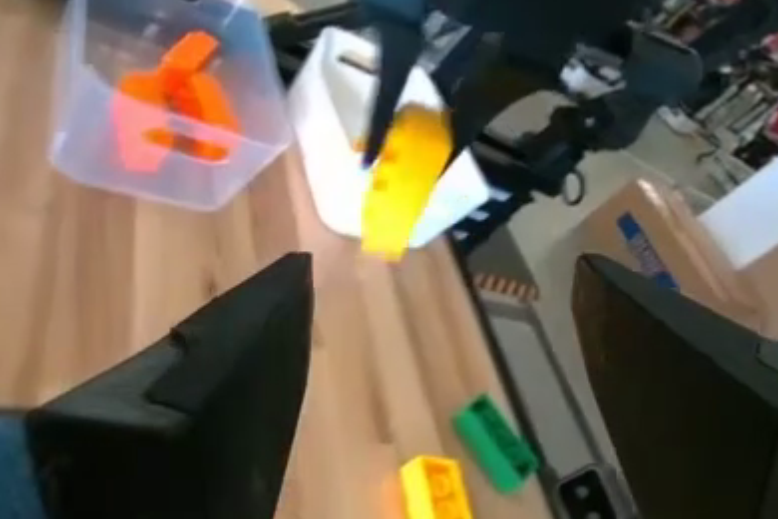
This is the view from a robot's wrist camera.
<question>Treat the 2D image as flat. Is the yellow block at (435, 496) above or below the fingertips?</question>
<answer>Below.</answer>
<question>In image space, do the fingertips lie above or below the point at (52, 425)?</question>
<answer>Above.</answer>
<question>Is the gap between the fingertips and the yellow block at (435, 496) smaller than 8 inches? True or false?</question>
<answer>False.</answer>
